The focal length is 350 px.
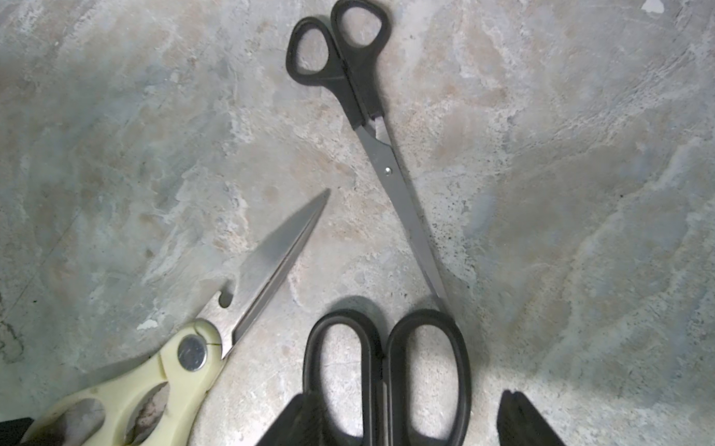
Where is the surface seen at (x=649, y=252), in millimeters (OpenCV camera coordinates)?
(118, 11, 127)

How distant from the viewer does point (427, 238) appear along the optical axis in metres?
0.153

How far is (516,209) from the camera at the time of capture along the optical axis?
5.64 inches

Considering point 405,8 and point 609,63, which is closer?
point 609,63

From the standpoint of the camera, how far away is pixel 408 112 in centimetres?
16.1

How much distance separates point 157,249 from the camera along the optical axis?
0.625 feet

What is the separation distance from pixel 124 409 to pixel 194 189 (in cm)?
10.3

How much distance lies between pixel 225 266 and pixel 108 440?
95 millimetres

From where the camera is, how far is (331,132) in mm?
170

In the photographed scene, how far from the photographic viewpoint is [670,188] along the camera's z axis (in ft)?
0.416

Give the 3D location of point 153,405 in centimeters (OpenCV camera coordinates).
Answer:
(-9.5, 8.1, 18.2)

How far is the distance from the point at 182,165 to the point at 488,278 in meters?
0.160

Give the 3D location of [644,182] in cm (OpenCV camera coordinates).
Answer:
(11.8, -1.6, 13.0)

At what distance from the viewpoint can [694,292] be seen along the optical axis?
122mm

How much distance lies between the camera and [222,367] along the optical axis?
17.5 centimetres

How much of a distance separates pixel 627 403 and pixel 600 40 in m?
0.141

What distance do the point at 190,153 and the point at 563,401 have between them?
0.203m

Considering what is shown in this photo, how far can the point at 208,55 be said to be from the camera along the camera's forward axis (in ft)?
0.631

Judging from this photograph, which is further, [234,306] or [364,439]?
[234,306]

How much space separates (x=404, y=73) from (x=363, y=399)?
0.449 ft

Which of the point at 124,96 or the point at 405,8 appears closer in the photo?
the point at 405,8

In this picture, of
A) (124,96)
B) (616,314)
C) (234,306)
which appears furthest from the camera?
(124,96)

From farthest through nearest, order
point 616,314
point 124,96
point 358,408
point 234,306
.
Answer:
point 124,96 > point 234,306 > point 358,408 > point 616,314
